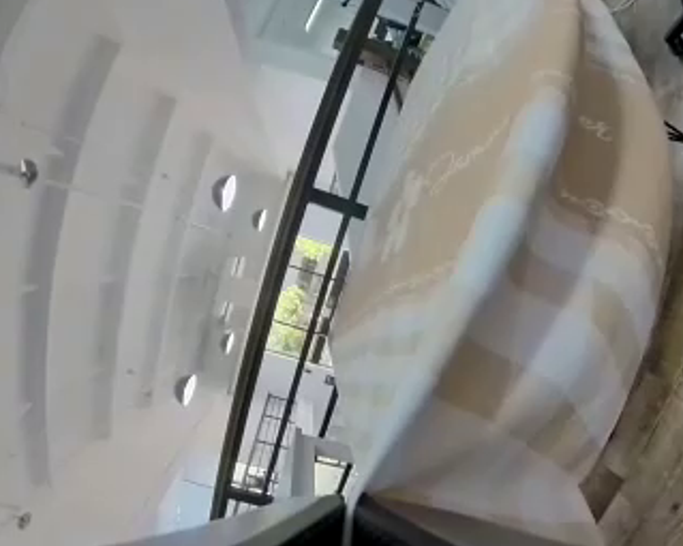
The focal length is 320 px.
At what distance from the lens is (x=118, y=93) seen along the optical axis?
3.261 metres

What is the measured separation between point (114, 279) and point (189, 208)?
1974 mm

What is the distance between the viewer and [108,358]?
13.349ft

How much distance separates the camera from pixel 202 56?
3197 millimetres

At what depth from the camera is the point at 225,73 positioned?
3.502m

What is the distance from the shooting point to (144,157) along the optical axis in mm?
4117

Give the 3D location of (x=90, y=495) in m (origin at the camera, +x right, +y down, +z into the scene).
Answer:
(-3.387, 2.764, 3.000)

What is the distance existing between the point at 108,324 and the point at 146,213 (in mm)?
1708

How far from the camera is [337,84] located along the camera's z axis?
1.201 meters

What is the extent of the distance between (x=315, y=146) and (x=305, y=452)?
1070 mm

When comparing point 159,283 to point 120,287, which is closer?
point 120,287

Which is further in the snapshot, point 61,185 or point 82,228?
point 82,228

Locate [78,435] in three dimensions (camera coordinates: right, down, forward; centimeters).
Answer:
(-379.3, 212.4, 347.2)

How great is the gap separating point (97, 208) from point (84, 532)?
12.828 feet

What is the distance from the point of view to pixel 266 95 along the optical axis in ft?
12.999

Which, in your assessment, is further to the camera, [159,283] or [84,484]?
[159,283]

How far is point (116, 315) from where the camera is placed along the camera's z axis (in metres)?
4.187

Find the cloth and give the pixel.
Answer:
[510, 285]
